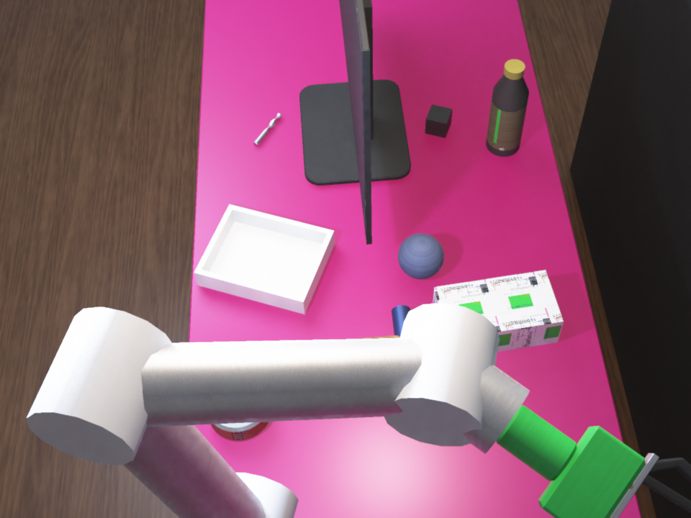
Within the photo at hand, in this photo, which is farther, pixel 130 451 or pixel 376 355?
pixel 376 355

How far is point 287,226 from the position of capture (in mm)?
1436

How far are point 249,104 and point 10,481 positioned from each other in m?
0.956

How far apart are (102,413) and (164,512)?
1272 millimetres

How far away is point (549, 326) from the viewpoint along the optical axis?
4.248ft

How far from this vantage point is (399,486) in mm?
1219

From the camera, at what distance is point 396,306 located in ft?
4.420

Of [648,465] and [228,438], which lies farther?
[228,438]

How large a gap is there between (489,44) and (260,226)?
0.557 meters

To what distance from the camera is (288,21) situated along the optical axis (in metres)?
1.740

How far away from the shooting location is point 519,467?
4.033ft

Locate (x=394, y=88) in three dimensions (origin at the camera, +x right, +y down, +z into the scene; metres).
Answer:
(0.082, -0.288, 1.618)

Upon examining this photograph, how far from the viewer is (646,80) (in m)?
1.786

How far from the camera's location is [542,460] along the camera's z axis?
0.817 metres

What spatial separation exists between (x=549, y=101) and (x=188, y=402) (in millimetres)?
1980

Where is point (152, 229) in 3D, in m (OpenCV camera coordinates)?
(-0.470, -0.071, 2.337)

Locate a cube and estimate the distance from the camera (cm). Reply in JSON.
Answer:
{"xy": [438, 121], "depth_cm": 153.8}

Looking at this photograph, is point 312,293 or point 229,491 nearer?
point 229,491
